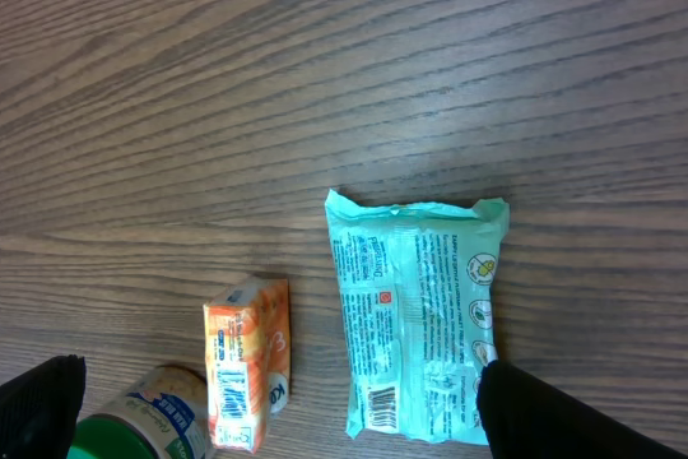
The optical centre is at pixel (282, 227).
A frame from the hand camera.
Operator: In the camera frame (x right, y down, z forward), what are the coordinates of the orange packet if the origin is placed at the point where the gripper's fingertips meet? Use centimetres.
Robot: [-1.5, 0.3, 9.2]
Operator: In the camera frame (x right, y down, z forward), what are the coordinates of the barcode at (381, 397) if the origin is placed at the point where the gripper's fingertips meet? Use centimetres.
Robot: [4.7, 4.6, 10.2]
